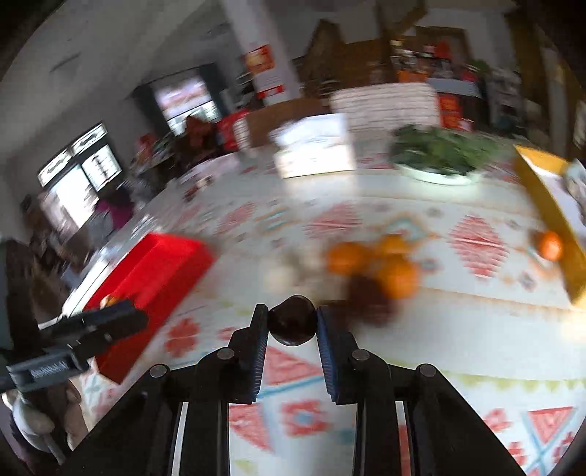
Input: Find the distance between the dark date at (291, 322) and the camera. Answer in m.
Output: Around 0.112m
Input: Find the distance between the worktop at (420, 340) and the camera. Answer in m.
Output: Around 0.140m
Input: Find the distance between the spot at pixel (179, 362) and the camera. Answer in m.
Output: Around 0.195m
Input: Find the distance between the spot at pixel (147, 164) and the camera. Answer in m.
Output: Around 3.482m
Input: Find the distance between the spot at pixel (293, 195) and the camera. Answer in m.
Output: Around 0.370m
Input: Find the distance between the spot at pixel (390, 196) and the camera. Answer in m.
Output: Around 0.282m
